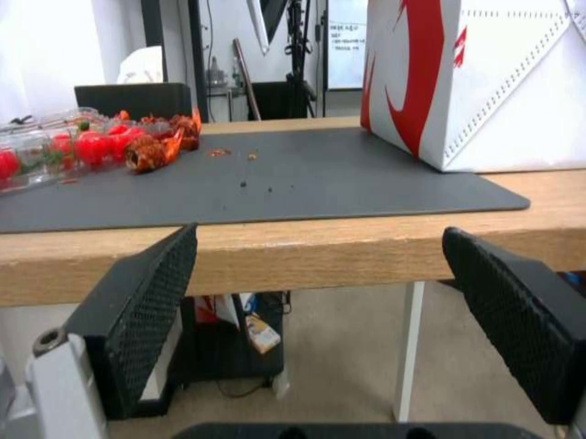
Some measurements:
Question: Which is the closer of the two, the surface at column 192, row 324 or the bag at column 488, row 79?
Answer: The bag at column 488, row 79

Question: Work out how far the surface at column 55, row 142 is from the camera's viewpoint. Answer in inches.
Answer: 11.3 inches

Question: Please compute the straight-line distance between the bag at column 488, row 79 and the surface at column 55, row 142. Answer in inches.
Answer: 15.7 inches

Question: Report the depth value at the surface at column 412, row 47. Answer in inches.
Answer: 11.9 inches

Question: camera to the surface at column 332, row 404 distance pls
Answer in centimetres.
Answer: 105.5 centimetres

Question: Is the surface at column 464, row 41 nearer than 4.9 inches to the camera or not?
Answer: No

